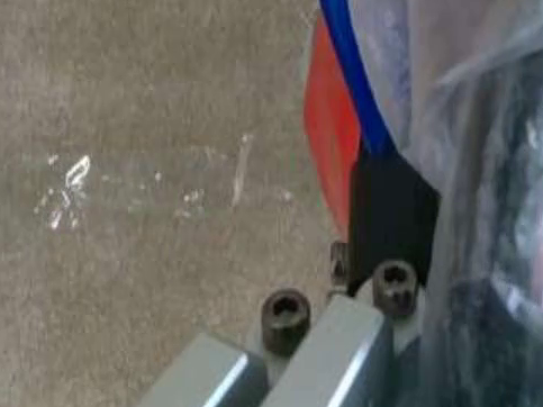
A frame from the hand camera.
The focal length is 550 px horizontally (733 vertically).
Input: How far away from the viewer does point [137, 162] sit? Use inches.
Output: Depth: 17.3 inches.
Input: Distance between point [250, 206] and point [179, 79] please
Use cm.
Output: I get 9.3 centimeters.
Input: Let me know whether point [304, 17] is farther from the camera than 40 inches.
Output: No
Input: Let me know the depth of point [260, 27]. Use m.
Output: I'd say 0.450 meters.
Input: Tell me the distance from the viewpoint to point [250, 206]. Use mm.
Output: It's about 451 millimeters away.
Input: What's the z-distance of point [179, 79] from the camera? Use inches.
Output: I'd say 17.4 inches.
